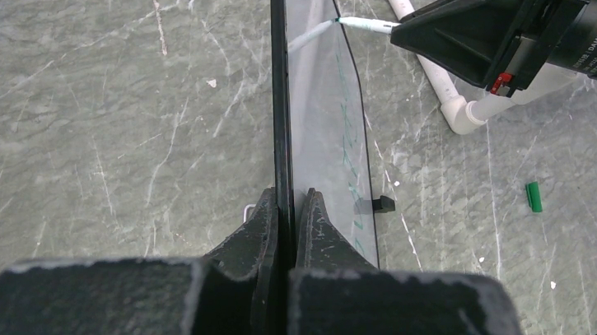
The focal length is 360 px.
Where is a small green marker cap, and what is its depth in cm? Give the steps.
Pixel: (533, 187)
Opposite edges: (531, 183), (536, 212)
Span in pixels = sqrt((536 - 531)^2 + (212 - 183)^2) = 29 px
Physical span ≈ 4.0 cm
Depth = focal length * physical span / span in pixels = 360 * 4.0 / 29 = 49.7 cm
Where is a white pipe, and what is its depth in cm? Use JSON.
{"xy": [455, 109], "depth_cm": 46.7}
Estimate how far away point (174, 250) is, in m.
0.367
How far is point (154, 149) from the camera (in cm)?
39.3
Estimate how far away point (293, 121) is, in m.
0.139
